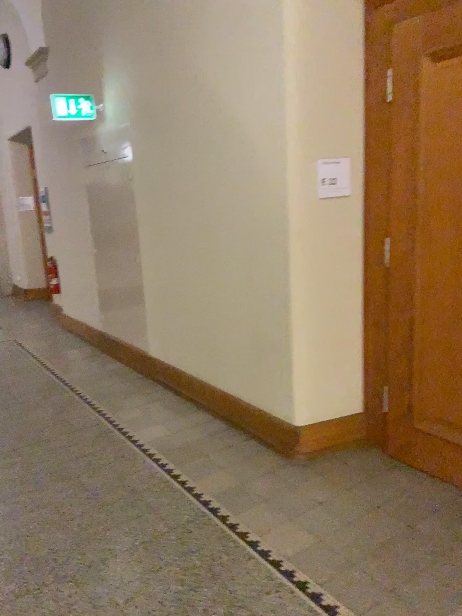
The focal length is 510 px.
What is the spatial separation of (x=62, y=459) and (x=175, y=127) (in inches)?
93.3

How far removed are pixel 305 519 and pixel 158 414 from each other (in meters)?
1.61

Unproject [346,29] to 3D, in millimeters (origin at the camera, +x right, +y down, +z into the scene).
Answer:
(605, -1414, 2652)

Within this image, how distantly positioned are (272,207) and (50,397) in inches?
99.0

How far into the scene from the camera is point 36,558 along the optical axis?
7.52 ft

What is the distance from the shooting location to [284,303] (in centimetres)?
294

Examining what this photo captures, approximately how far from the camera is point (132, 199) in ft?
14.7

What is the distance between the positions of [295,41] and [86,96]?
288cm

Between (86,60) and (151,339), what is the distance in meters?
2.80

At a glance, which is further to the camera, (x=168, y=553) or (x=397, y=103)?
(x=397, y=103)

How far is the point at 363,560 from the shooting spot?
2.16m

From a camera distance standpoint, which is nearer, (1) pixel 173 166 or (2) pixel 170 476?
(2) pixel 170 476

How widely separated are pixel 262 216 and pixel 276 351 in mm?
811

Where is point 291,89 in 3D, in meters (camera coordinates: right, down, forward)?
(0.32, -1.10, 2.65)

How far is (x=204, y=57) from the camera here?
3.24m

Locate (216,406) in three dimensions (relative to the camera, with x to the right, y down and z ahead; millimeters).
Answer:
(-97, 764, 3699)

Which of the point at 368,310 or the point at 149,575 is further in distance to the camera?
the point at 368,310

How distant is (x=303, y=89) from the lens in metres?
2.65

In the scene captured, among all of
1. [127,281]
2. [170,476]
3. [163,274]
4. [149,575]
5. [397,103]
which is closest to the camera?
[149,575]

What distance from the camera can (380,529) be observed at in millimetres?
2354

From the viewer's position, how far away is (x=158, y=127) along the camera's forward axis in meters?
3.87

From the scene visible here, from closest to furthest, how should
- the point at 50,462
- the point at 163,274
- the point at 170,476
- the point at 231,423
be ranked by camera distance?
the point at 170,476 < the point at 50,462 < the point at 231,423 < the point at 163,274

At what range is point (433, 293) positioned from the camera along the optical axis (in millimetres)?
2633
